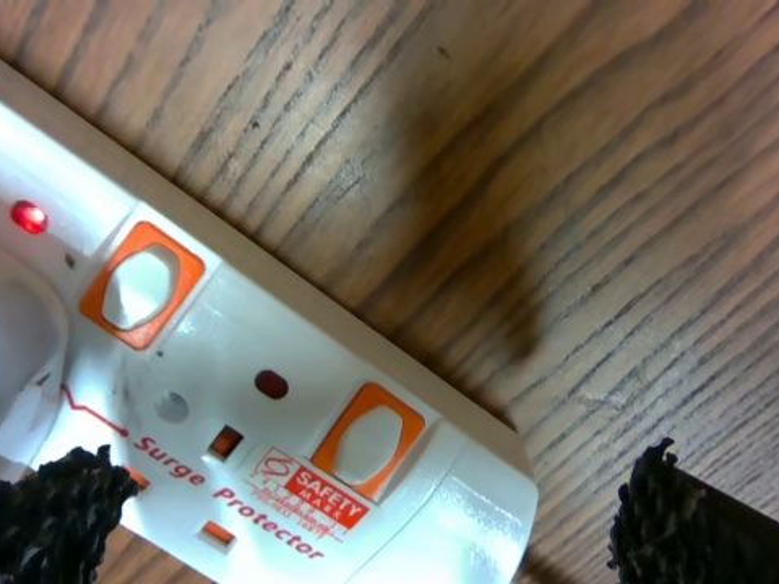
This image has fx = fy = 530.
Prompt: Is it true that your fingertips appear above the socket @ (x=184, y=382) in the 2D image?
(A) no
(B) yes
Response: A

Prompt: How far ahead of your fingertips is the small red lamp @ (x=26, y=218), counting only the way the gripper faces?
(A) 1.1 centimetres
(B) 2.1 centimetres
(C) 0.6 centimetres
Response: B

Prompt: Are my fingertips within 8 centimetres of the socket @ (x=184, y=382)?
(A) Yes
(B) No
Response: A

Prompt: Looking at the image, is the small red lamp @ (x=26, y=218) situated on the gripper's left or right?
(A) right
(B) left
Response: B

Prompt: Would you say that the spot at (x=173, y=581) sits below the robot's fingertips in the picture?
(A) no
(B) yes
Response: B

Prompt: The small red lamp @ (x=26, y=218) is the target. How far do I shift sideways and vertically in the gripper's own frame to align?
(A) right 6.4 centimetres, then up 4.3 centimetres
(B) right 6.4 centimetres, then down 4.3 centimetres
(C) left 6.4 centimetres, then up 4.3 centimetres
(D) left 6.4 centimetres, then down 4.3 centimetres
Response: C

